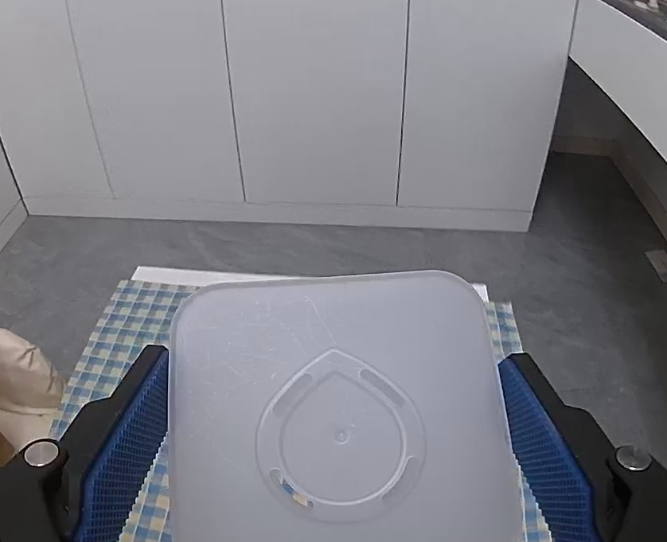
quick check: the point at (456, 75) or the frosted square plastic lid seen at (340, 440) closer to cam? frosted square plastic lid seen at (340, 440)
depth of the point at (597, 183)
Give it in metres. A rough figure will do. 1.72
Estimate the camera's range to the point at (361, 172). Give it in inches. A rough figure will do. 56
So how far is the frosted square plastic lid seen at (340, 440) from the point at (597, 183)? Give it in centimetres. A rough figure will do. 195
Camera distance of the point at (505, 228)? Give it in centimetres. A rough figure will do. 151
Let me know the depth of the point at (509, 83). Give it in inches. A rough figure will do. 46
